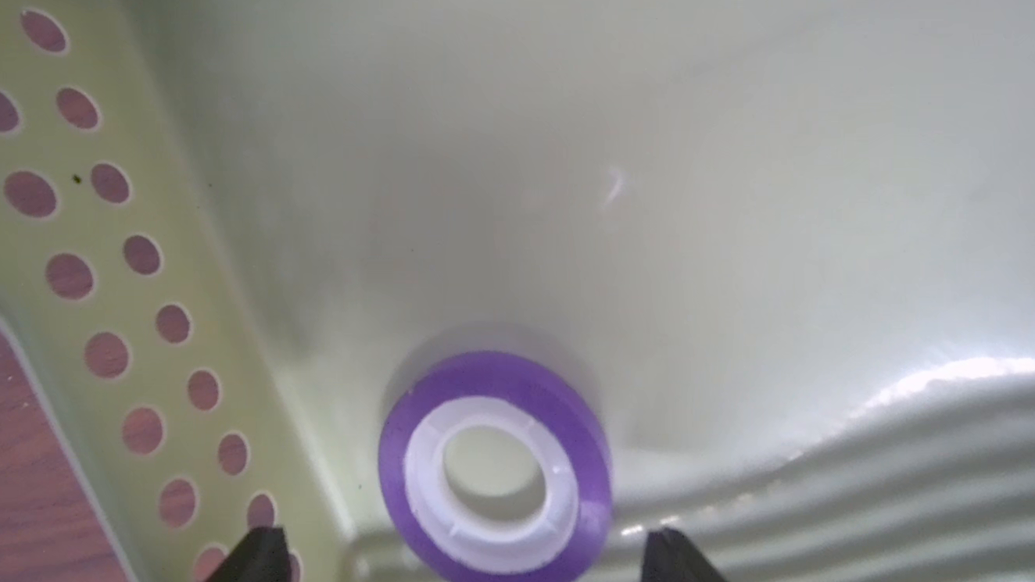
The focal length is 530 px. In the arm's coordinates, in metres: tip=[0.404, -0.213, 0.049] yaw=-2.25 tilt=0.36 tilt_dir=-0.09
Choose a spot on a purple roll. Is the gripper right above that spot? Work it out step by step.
Purple roll: at (496, 472)
Where the gripper would land: (492, 449)
Offset right in the image ≈ 0.001 m
Offset up in the image ≈ -0.006 m
Image right, in the arm's axes = (cos(yaw), sin(yaw)) = (cos(-2.25), sin(-2.25)) = (-0.628, -0.778)
Image up, in the arm's axes = (-sin(yaw), cos(yaw)) = (0.778, -0.628)
Move = offset right × image right + offset up × image up = 0.001 × (-0.628, -0.778) + (-0.006) × (0.778, -0.628) = (-0.005, 0.003) m
New position = tip + move = (0.404, -0.213) + (-0.005, 0.003) = (0.399, -0.210) m
Length of the move = √((-0.005)² + 0.003²) = 0.006 m
Lined up (within 0.02 m)? 0.006 < 0.02, so yes
